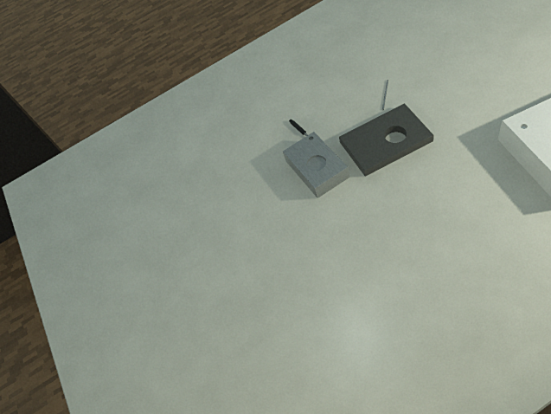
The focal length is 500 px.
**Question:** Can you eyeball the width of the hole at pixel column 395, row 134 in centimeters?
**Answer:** 3

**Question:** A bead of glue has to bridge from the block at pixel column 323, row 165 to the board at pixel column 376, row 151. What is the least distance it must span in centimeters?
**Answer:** 2

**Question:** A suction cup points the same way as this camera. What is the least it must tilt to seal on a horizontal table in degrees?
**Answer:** 35

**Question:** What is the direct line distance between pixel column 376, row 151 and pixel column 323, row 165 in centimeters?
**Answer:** 8

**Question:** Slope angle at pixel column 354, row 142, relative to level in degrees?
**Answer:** 0

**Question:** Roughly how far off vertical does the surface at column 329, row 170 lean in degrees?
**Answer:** 89

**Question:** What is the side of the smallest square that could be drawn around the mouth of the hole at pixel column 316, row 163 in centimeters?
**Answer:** 3

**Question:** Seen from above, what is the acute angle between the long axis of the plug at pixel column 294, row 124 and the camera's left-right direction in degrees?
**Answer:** 54

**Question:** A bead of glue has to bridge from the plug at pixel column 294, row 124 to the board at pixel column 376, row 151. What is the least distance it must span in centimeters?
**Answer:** 5

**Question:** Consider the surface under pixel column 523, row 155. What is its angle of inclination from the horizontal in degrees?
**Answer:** 90

